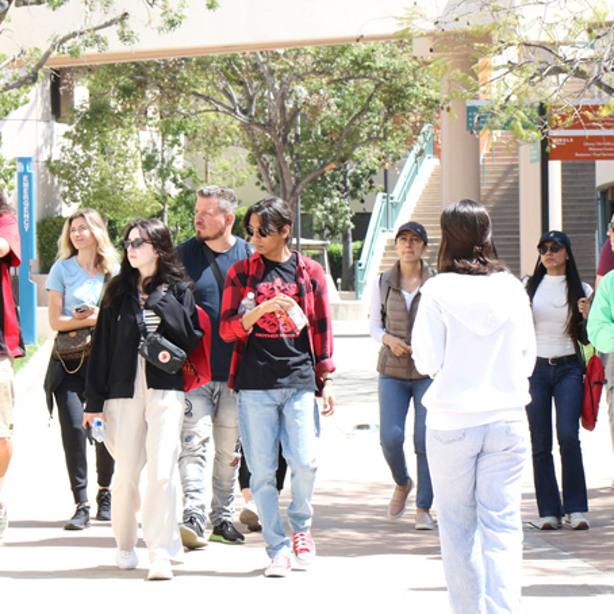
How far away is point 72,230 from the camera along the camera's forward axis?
16063mm

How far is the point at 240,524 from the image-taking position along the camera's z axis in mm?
16156

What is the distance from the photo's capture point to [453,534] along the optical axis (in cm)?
984

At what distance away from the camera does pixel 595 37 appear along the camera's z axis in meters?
24.0

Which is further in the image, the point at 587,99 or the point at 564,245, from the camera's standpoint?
the point at 587,99

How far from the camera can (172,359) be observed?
12874 millimetres

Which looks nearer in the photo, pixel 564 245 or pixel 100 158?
pixel 564 245

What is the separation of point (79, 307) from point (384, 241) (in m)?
54.9

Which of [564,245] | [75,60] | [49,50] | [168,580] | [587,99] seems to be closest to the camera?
[168,580]

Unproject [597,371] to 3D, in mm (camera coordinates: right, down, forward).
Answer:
(1839, 407, 15426)

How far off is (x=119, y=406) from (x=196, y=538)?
4.65 ft

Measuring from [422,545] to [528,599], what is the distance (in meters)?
2.84

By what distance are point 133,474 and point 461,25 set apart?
84.7 ft

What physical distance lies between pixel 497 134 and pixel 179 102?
108ft

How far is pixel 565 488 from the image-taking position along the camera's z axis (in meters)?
15.5

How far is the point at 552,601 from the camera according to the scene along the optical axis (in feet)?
38.7

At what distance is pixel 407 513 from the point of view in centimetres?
1709

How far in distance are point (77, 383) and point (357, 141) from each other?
49.3 metres

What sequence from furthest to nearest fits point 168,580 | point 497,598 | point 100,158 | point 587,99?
point 100,158 → point 587,99 → point 168,580 → point 497,598

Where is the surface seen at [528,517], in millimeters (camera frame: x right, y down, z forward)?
(1490, 1417, 16404)

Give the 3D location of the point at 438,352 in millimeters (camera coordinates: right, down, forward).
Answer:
(535, 184, 9874)

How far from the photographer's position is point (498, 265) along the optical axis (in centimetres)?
1005

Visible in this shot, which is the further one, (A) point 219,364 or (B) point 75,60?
(B) point 75,60
